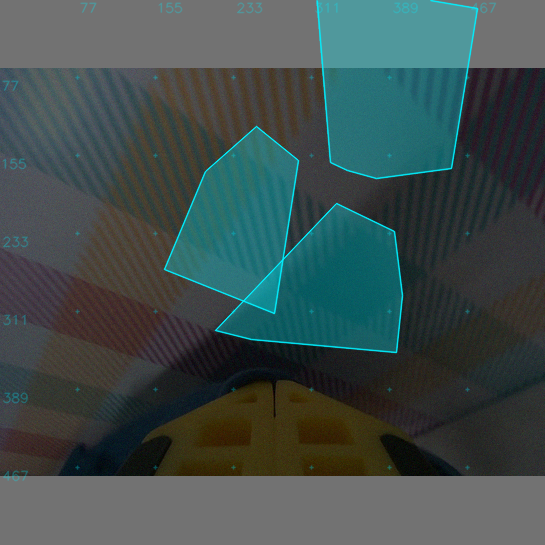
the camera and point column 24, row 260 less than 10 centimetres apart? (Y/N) N
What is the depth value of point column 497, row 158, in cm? 23.3 centimetres
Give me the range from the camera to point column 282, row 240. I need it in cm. 27.2 centimetres
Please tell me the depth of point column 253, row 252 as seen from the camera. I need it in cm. 28.0 centimetres
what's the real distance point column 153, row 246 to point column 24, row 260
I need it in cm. 11.1 centimetres
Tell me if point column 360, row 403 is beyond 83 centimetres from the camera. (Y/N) N
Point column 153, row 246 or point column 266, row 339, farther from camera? Point column 266, row 339
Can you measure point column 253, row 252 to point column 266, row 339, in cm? 11.8 centimetres
